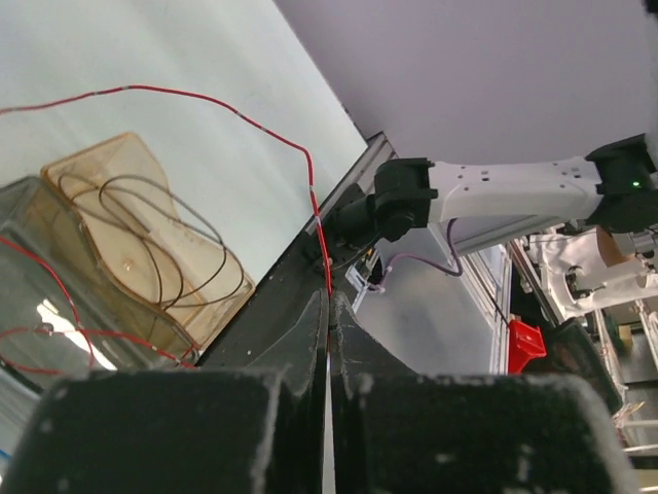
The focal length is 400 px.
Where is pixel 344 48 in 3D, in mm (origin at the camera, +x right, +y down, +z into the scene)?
(23, -380, 755)

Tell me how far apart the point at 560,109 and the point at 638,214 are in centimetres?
31.6

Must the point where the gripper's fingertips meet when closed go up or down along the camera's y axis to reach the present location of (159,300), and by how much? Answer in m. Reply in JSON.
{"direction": "down", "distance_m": 0.025}

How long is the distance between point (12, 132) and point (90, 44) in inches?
5.08

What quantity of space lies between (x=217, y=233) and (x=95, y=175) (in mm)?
124

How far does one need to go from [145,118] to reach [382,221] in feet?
0.95

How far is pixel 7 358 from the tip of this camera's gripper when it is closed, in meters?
0.24

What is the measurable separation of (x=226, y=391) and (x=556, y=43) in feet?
2.58

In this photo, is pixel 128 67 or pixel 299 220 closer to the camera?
pixel 128 67

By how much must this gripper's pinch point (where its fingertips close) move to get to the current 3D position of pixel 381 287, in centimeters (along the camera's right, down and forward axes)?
(7.7, 3.9, 46.5)

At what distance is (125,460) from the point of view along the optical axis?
0.03 meters

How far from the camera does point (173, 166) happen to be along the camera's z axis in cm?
40.2

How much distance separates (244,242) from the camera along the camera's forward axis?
444 mm

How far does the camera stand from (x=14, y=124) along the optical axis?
304 mm

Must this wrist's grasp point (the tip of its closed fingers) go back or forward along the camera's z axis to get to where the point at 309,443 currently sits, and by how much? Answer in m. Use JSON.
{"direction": "back", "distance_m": 0.093}

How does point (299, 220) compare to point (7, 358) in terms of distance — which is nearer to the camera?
point (7, 358)

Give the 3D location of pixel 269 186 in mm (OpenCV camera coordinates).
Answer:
(-79, -80, 508)

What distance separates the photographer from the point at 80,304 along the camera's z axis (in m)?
0.30

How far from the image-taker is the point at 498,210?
48.5 cm

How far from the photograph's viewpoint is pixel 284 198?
52.4cm

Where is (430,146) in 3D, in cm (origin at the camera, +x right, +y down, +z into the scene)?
(19.7, -20.9, 81.0)

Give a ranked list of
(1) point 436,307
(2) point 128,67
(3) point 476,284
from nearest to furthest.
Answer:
1. (2) point 128,67
2. (1) point 436,307
3. (3) point 476,284

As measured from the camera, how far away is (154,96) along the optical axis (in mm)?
413

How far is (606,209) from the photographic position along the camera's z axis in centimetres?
45.8

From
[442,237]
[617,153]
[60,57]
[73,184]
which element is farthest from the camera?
[442,237]

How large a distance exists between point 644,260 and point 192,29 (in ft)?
4.73
